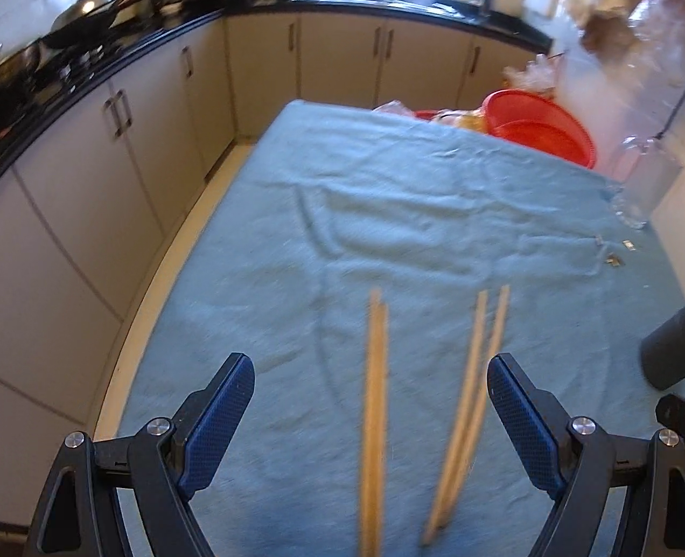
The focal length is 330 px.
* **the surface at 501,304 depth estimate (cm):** 30.2
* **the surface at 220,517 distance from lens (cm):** 18.2
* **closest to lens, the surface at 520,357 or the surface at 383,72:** surface at 520,357
